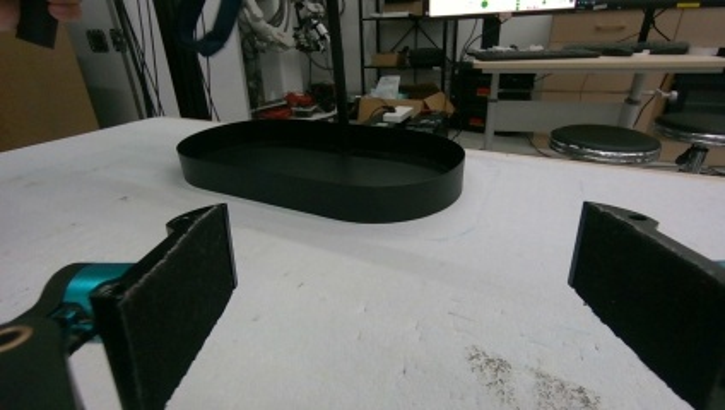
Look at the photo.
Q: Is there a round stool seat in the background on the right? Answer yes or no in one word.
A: Yes
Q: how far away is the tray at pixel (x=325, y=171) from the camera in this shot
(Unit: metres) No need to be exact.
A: approximately 0.4 meters
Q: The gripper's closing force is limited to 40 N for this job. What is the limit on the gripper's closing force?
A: 40 N
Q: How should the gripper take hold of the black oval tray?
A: Pinch its raised rim gently
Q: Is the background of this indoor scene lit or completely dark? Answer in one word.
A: Lit
